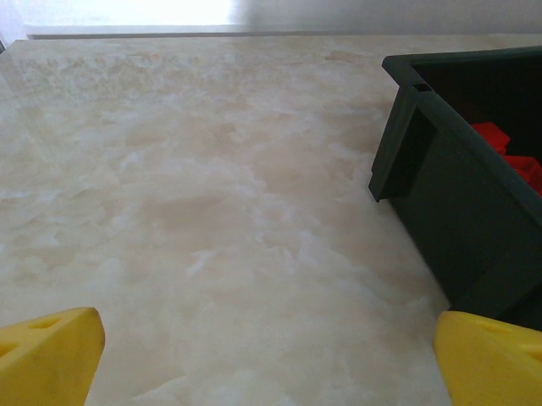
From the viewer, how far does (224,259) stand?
187 millimetres

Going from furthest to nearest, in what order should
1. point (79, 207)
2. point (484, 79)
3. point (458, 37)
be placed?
point (458, 37), point (79, 207), point (484, 79)

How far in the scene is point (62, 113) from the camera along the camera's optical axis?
281mm

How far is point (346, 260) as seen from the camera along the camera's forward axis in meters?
0.187

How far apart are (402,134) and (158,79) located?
24.5cm

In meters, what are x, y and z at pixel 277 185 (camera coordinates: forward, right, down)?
(0.226, 0.008, -0.014)

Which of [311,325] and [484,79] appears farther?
[484,79]

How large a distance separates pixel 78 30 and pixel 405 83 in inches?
15.77

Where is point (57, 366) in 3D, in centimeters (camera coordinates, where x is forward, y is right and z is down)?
(7.5, -4.7, 3.7)

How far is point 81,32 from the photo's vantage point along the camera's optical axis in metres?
0.395

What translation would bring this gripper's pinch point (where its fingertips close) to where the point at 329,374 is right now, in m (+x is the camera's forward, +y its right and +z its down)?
(0.053, 0.028, 0.041)

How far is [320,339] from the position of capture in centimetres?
15.7

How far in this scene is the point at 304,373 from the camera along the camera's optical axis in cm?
14.7

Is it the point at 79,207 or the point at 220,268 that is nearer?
the point at 220,268

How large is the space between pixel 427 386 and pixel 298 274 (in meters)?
0.077

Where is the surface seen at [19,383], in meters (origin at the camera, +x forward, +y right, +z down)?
(0.064, -0.048, 0.035)

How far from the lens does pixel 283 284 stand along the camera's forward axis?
177 millimetres

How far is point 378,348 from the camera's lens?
0.155 m

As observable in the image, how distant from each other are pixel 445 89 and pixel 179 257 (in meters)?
0.179

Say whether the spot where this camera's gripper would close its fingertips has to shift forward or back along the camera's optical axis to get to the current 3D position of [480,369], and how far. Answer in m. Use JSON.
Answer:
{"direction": "back", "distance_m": 0.018}

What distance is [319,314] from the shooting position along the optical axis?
166mm

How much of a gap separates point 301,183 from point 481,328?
0.158m

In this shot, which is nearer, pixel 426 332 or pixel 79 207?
pixel 426 332

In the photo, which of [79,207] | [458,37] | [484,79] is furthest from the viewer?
[458,37]

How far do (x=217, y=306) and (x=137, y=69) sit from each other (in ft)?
0.889

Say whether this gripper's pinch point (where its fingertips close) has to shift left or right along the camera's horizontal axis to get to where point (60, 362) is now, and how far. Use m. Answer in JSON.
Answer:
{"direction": "left", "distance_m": 0.048}

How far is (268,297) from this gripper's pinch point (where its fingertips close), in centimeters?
7.9
